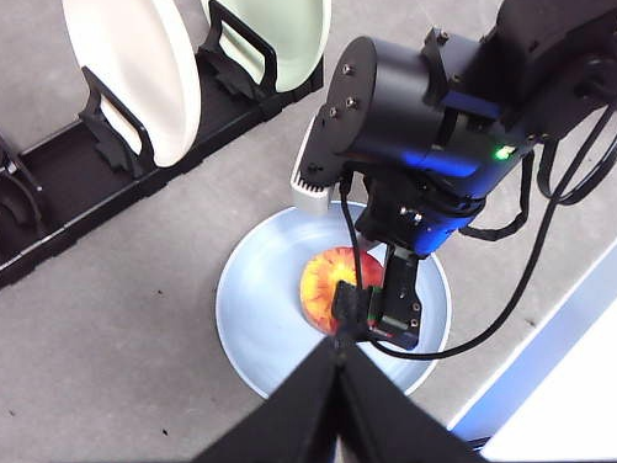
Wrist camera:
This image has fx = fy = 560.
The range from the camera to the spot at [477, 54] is 11 inches.
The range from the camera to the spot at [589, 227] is 21 inches.
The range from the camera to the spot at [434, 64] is 11 inches.
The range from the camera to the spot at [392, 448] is 3 inches.
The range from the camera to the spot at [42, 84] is 25 inches.
